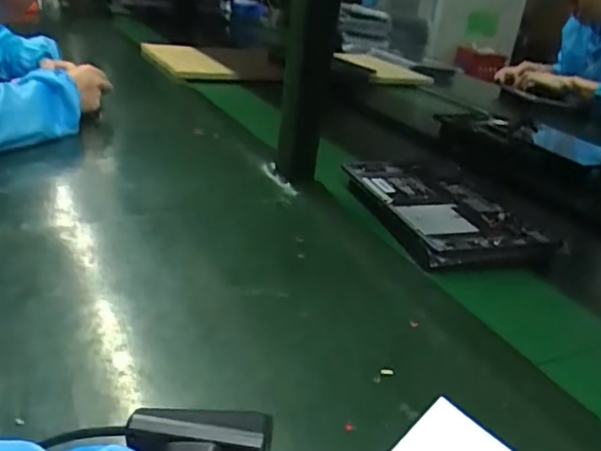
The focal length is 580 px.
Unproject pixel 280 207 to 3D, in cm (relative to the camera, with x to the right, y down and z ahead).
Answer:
(-2.4, -2.2, 69.6)

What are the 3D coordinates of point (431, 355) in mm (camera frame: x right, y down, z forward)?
(104, 104, 459)

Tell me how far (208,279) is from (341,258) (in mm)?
148

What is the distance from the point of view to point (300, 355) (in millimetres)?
456

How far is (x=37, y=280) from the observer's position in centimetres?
50.0

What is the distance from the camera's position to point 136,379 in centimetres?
41.4

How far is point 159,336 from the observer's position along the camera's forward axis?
0.461 m

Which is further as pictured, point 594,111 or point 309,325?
point 594,111

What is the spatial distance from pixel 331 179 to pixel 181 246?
0.882 feet

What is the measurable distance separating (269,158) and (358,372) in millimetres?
439

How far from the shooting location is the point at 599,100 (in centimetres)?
139.7

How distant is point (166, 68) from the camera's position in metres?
1.367

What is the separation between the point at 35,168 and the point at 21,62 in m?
0.334

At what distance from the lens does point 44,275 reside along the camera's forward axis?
1.670 ft

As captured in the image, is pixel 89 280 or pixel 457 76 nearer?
pixel 89 280

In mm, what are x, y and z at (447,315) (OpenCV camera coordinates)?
(134, 82, 523)

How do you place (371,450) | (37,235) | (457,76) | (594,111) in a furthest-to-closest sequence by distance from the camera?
(457,76) > (594,111) > (37,235) > (371,450)

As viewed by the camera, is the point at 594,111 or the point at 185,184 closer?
the point at 185,184

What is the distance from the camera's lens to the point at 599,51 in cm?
151.7

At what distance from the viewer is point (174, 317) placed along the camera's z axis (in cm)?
48.1

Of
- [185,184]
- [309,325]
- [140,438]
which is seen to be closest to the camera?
[140,438]

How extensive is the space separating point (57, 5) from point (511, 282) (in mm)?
1710

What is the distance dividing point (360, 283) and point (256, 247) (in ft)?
0.374
